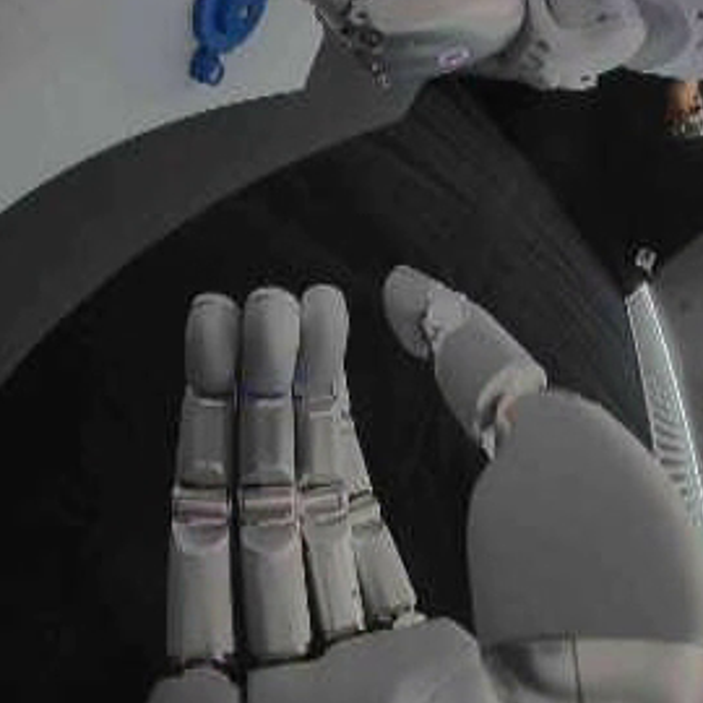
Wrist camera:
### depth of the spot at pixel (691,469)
132.9 cm

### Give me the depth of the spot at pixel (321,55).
36.8 cm

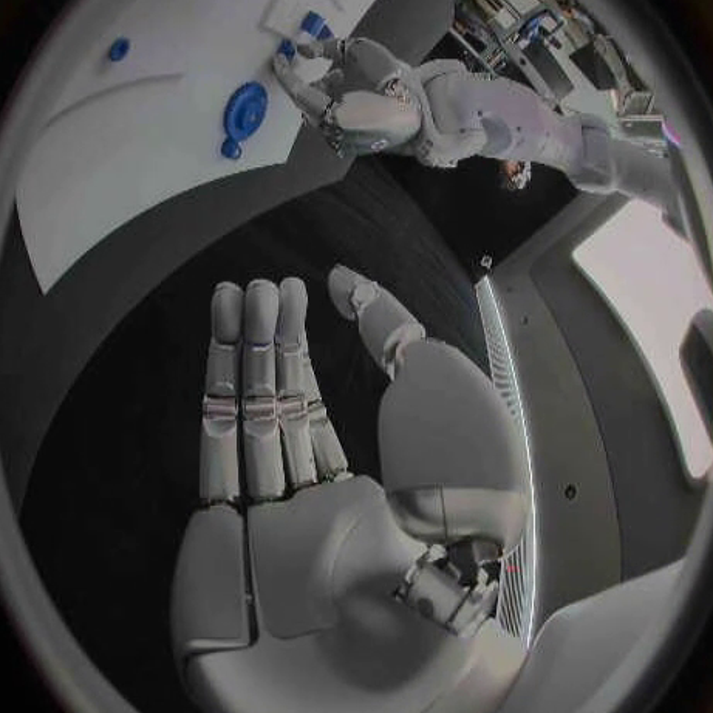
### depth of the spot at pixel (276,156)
28.6 cm

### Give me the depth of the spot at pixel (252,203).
33.0 cm

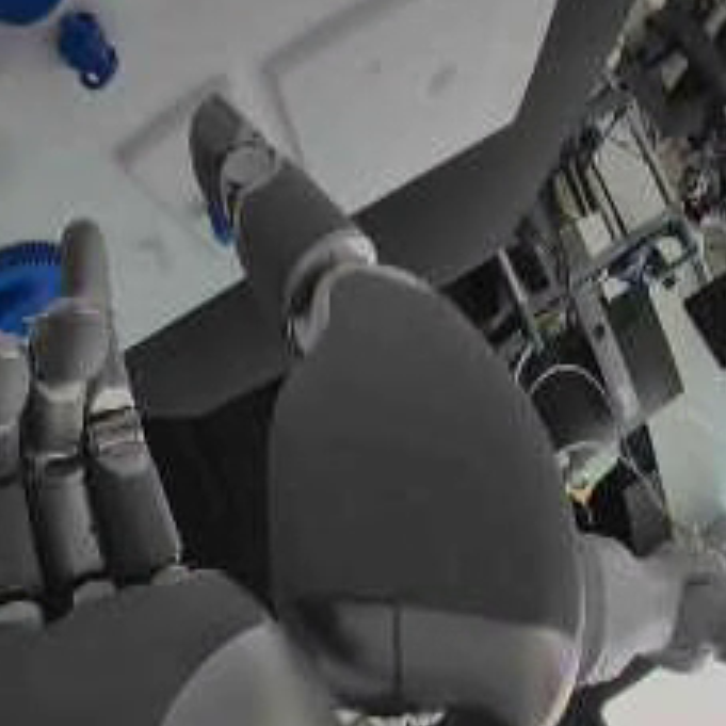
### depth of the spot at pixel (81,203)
15.2 cm

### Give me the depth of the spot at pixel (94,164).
13.9 cm

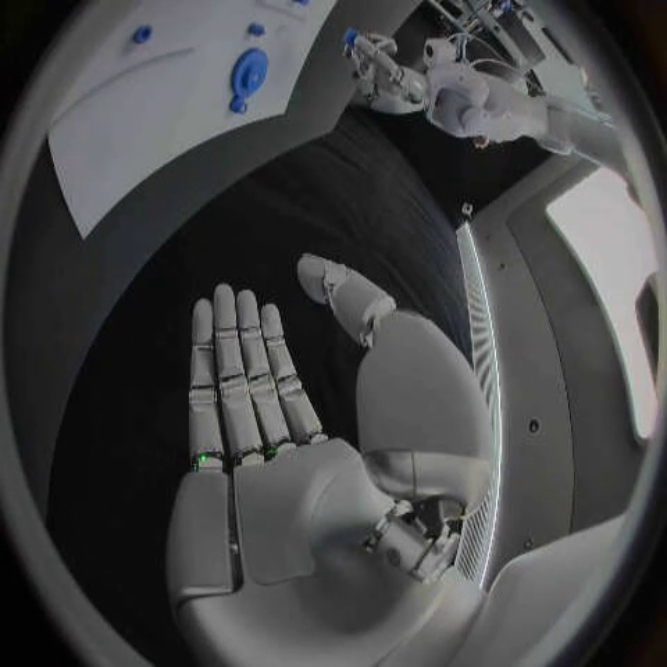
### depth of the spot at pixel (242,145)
25.8 cm

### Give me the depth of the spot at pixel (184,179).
18.8 cm

